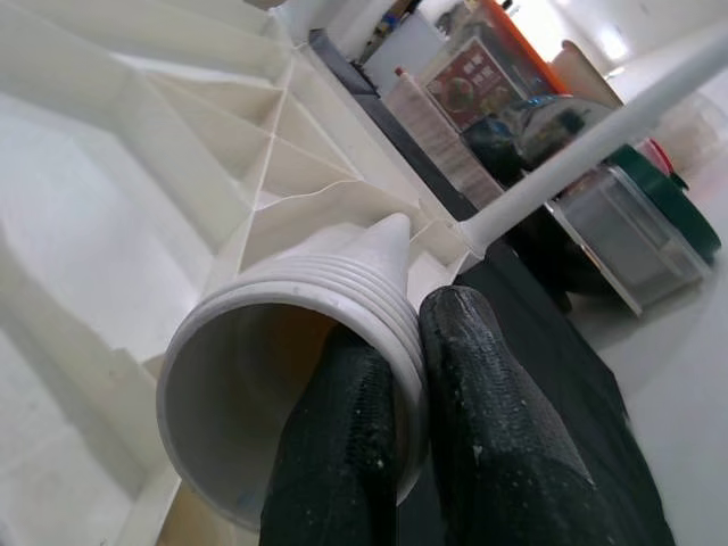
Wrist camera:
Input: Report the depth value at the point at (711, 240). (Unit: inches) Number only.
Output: 33.4
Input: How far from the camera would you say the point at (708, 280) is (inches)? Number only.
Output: 33.3
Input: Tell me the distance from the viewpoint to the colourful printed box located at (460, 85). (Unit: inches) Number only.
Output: 37.2
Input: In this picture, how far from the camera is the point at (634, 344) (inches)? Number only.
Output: 33.2
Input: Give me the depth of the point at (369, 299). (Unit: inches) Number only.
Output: 3.0
